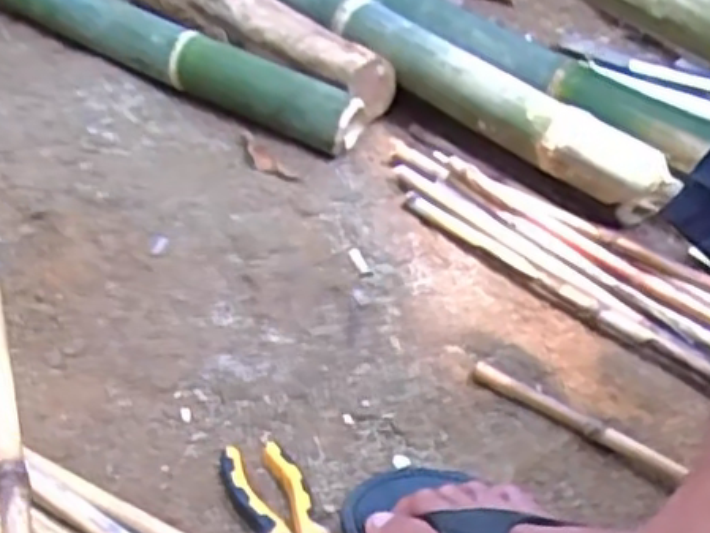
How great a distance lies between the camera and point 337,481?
66.0 centimetres

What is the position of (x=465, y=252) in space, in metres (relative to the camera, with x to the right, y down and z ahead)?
(0.103, -0.013, 0.885)

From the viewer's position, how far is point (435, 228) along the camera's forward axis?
900 millimetres

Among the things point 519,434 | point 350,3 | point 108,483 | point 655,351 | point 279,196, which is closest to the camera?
point 108,483

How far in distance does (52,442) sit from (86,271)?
175 mm

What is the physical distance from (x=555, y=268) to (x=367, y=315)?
18.1 centimetres

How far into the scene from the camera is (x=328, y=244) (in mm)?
854

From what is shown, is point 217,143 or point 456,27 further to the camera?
point 456,27

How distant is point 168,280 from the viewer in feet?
2.57

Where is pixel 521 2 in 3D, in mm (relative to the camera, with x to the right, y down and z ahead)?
(254, -403, 1474)

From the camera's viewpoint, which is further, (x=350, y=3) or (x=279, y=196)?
(x=350, y=3)

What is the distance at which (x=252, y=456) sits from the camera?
666mm

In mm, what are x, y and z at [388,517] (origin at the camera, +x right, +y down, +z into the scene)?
(20, 155, 577)

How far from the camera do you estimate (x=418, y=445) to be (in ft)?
2.30

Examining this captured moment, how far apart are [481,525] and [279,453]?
0.17 m

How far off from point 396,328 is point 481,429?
122 millimetres

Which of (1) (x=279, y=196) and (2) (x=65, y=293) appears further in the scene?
(1) (x=279, y=196)

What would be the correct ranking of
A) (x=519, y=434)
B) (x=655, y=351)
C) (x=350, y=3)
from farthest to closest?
(x=350, y=3), (x=655, y=351), (x=519, y=434)

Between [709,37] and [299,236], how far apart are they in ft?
1.39

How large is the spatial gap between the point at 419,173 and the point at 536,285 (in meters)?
0.18

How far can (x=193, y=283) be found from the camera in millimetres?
789

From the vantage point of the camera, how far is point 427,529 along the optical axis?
550 millimetres

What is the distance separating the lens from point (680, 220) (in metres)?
0.51
